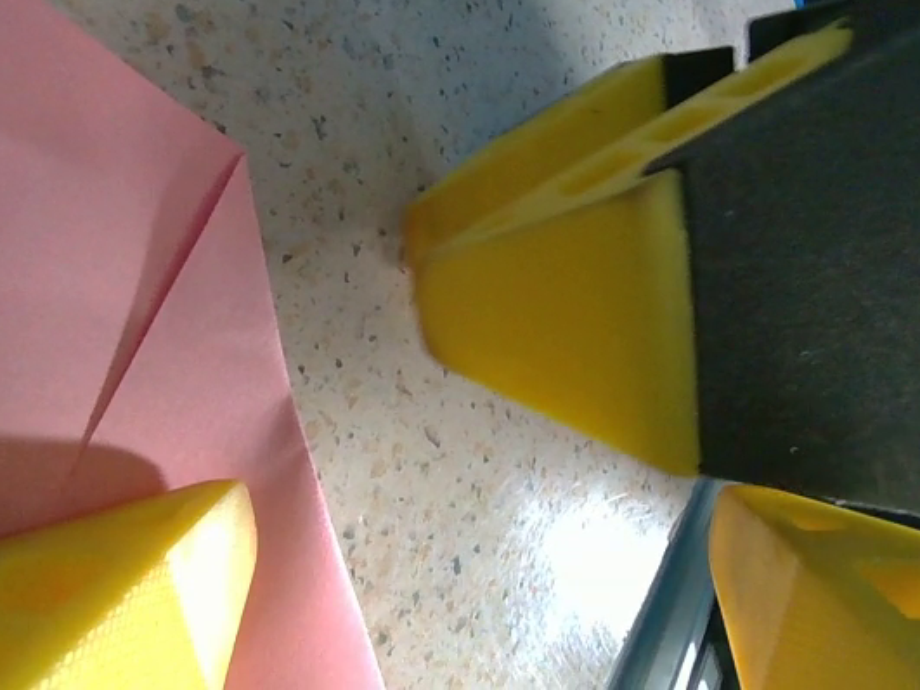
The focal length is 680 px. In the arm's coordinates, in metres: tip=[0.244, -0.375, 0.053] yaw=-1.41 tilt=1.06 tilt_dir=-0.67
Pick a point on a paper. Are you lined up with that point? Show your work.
Paper: pixel (99, 364)
Spot straight below the gripper: (296, 490)
Offset right in the picture ≈ -0.035 m
Offset up in the picture ≈ 0.021 m
Picture right, in the arm's axes = (cos(yaw), sin(yaw)) = (cos(-1.41), sin(-1.41)) = (0.160, -0.987)
Picture up, in the arm's axes = (-sin(yaw), cos(yaw)) = (0.987, 0.160)
Move = offset right × picture right + offset up × picture up = -0.035 × (0.160, -0.987) + 0.021 × (0.987, 0.160) = (0.015, 0.038) m
New position = tip + move = (0.244, -0.375) + (0.015, 0.038) = (0.259, -0.337) m
Length of the move = √(0.015² + 0.038²) = 0.041 m
Lined up (within 0.02 m)? 0.041 ≥ 0.02, so no
